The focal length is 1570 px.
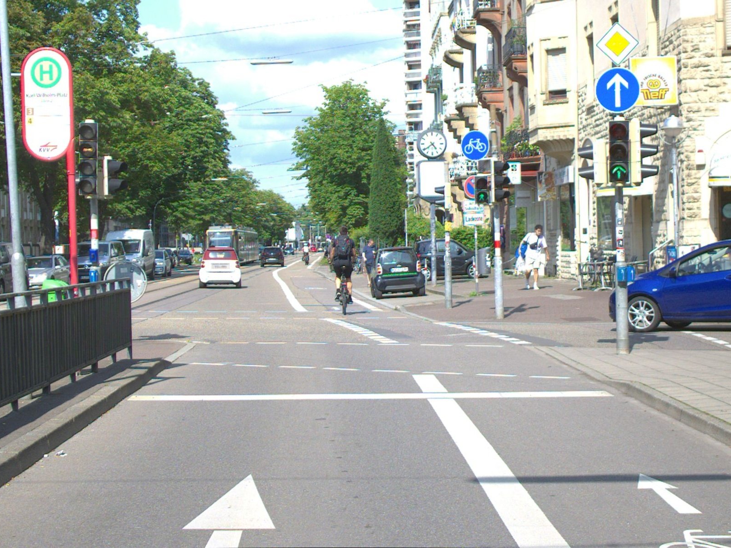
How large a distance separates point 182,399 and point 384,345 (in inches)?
319

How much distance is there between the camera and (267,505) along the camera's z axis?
8955 mm

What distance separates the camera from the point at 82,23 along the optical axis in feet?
246

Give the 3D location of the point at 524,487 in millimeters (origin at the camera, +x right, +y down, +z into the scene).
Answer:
(982, 1309, 9665)

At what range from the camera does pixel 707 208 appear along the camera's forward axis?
33.2 m

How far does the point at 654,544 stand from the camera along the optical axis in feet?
26.1

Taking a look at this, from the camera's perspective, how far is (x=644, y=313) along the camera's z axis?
81.9ft

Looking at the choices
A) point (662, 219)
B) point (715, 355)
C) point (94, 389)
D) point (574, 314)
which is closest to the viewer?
point (94, 389)

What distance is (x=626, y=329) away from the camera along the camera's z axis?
85.9 ft

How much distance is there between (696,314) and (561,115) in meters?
23.8

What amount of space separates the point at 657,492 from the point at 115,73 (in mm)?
72540

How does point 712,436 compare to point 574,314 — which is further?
point 574,314

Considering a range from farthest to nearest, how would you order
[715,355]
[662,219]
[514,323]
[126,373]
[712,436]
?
[662,219]
[514,323]
[715,355]
[126,373]
[712,436]

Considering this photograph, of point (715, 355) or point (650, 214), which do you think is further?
point (650, 214)

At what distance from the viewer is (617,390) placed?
16.2 m

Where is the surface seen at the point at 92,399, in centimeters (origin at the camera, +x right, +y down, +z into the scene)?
(-242, 111, 1389)

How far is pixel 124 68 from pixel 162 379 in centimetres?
6367

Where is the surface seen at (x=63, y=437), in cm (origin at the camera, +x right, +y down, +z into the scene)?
(-222, 119, 1147)

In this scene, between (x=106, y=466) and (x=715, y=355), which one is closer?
(x=106, y=466)

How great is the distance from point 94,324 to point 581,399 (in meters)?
5.00

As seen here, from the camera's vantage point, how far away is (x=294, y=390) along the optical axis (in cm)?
1613

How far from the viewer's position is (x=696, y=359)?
63.8 ft

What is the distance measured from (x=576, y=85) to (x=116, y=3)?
124 feet
